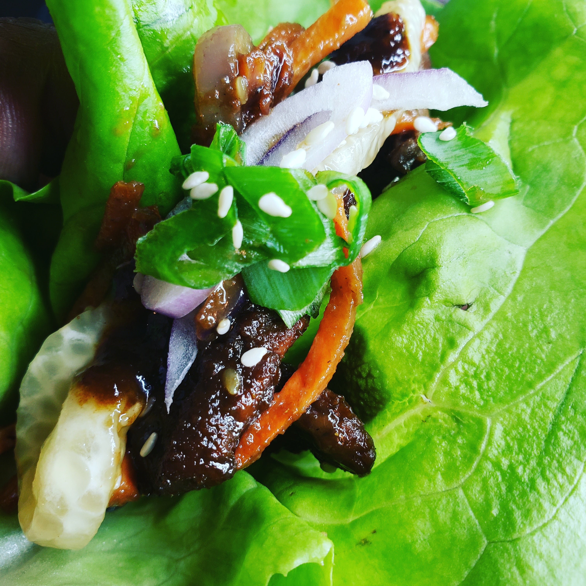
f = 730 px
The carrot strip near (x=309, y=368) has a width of 0.4 cm.
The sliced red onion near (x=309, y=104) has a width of 0.8 cm.
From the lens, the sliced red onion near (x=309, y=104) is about 9.4 cm away.
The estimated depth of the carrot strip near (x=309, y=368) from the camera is 8.9 cm.
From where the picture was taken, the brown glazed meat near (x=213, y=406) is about 8.5 cm away.
